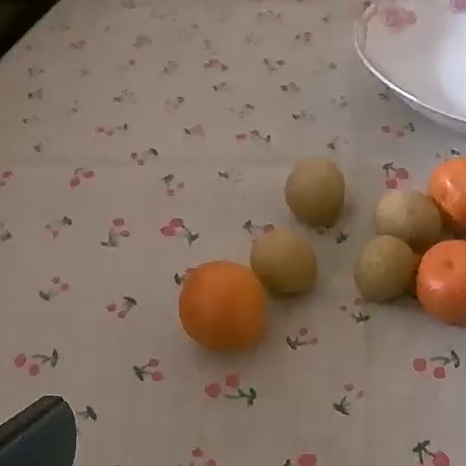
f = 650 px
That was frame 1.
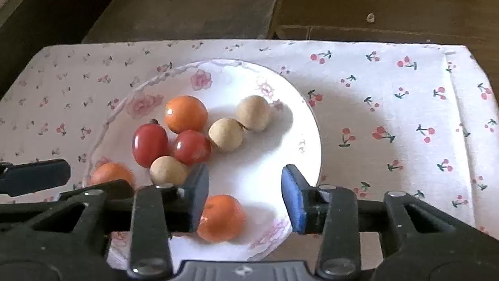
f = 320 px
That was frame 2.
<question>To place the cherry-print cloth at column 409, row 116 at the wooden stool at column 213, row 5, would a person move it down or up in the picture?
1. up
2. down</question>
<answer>1</answer>
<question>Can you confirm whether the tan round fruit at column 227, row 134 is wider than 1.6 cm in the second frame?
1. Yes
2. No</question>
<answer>1</answer>
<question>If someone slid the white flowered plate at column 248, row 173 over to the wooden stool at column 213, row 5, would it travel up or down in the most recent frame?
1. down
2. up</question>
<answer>2</answer>
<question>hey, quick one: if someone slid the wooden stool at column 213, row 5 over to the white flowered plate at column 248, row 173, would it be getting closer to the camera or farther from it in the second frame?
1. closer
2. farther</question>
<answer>1</answer>
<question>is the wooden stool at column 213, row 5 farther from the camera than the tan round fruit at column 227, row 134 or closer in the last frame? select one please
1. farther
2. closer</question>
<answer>1</answer>
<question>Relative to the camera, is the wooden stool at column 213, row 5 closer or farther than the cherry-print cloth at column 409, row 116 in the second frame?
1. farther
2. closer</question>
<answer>1</answer>
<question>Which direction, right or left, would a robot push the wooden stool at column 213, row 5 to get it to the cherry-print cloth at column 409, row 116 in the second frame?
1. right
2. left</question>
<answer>1</answer>
